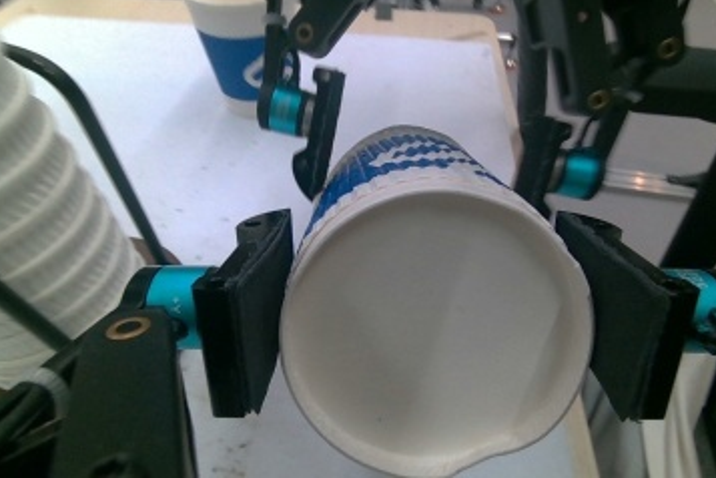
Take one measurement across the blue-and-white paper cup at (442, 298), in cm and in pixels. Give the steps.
Real size ≈ 5.6 cm
Endpoints: (324, 437), (525, 202)
Size in pixels = sqrt((525 - 324)^2 + (437 - 202)^2) = 309 px
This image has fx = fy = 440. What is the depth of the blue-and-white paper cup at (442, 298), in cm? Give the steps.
Depth = focal length * real size / size in pixels = 440 * 5.6 / 309 = 8.0 cm
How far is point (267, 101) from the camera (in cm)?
13.3
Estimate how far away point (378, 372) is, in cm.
8.1
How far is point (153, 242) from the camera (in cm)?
21.6
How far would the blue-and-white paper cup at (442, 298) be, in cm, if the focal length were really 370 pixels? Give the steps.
Depth = focal length * real size / size in pixels = 370 * 5.6 / 309 = 6.7 cm
